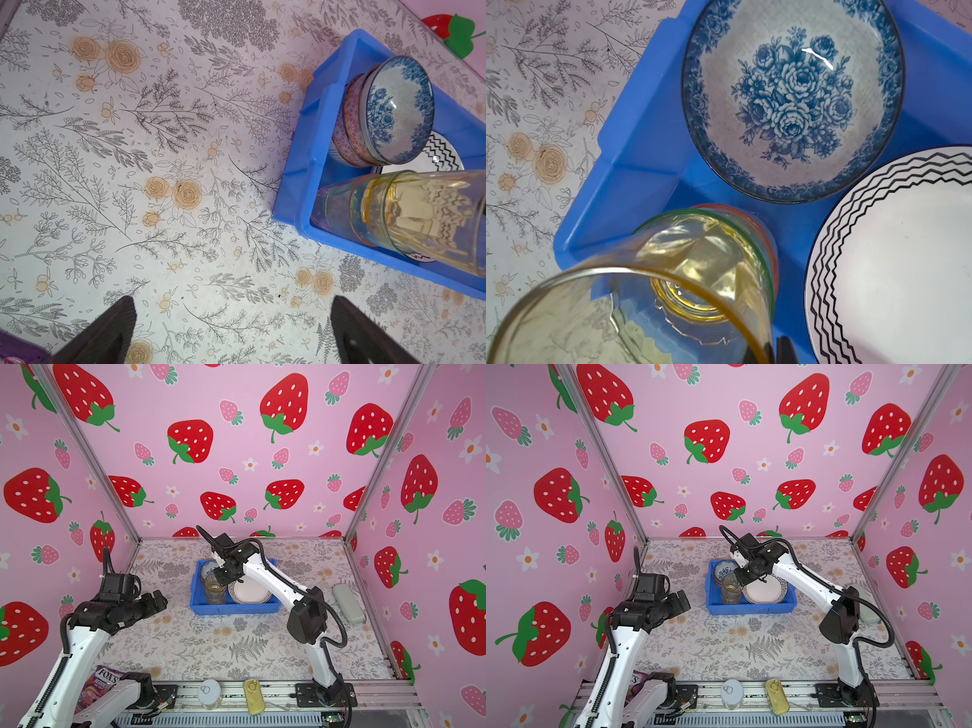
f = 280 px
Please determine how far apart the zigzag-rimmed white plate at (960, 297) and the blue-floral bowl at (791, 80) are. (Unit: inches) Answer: 8 inches.
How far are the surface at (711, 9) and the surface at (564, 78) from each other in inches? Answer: 9 inches.
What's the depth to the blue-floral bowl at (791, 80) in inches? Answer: 7 inches.
